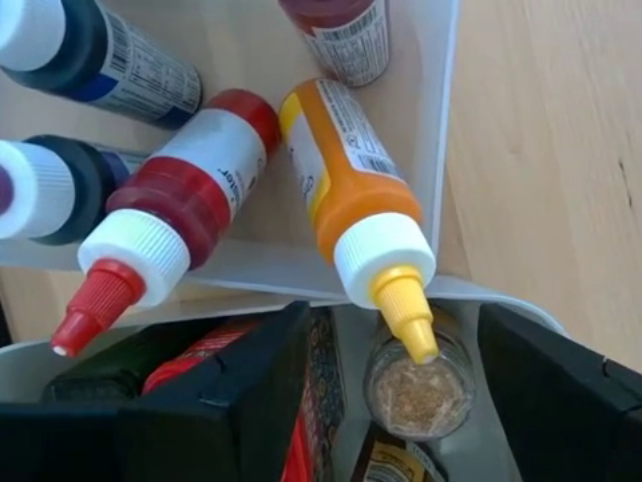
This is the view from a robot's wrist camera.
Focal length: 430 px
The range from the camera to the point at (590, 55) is 177 mm.
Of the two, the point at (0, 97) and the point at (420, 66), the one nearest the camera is the point at (420, 66).
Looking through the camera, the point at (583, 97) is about 179 mm away.
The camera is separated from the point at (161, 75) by 170 mm.
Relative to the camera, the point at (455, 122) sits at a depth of 190 mm.
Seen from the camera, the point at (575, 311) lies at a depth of 187 mm.
